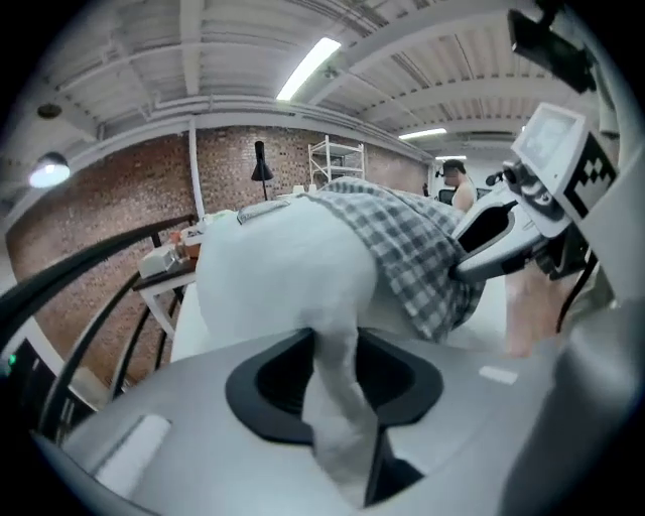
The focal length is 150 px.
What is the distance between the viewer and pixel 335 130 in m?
2.924

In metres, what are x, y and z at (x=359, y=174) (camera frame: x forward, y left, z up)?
(3.337, -0.768, 1.904)

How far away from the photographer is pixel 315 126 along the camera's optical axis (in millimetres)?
2668

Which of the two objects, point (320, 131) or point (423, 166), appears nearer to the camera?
point (320, 131)

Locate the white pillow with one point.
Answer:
[271, 262]

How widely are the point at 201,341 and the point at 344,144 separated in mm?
4171

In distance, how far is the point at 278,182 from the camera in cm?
267.5

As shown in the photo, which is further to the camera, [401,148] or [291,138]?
[401,148]

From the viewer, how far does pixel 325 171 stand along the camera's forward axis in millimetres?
2650

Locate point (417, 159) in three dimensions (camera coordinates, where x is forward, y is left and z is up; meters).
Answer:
(5.047, -3.673, 3.859)

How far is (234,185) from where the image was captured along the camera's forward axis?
2254 millimetres

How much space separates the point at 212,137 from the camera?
70.26 inches

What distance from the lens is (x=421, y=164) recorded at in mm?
5367

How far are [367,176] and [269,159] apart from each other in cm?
260.5

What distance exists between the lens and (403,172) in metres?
4.735

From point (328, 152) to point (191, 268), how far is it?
2.683 m

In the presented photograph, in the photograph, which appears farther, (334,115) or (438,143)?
(438,143)

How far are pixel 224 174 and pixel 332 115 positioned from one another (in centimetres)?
233.0
